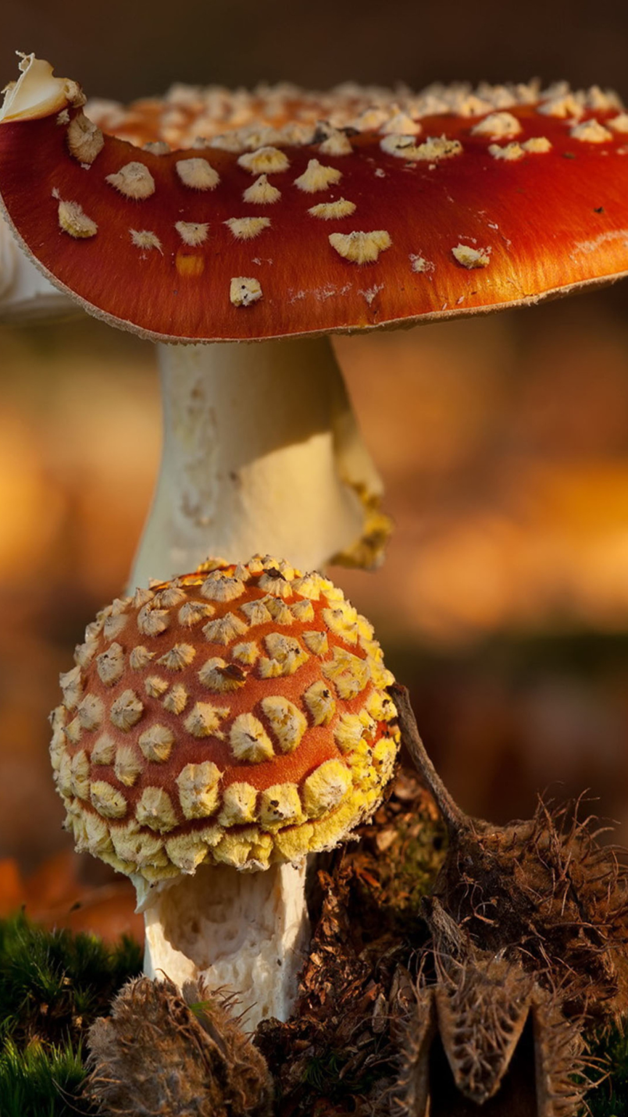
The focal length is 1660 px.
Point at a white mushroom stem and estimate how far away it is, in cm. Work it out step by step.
Pixel: (256, 458)
Endpoints: (169, 576), (318, 337)
Apparent span = √((318 - 169)² + (576 - 337)²) = 282 px
Physical span ≈ 4.7 cm
Depth = focal length × physical span / apparent span = 1660 × 4.7 / 282 = 27.7 cm
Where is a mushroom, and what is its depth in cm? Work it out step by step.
Pixel: (225, 761)
Endpoints: (211, 982), (238, 566)
Apparent span = √((238 - 211)² + (982 - 566)²) = 417 px
Physical span ≈ 5.3 cm
Depth = focal length × physical span / apparent span = 1660 × 5.3 / 417 = 21.1 cm
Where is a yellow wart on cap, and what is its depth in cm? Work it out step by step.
Pixel: (421, 149)
Endpoints: (380, 146), (461, 150)
Apparent span = √((461 - 380)² + (150 - 146)²) = 81 px
Physical span ≈ 1.2 cm
Depth = focal length × physical span / apparent span = 1660 × 1.2 / 81 = 24.6 cm
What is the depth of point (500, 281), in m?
0.221
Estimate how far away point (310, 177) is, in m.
0.226
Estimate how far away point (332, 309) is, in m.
0.216
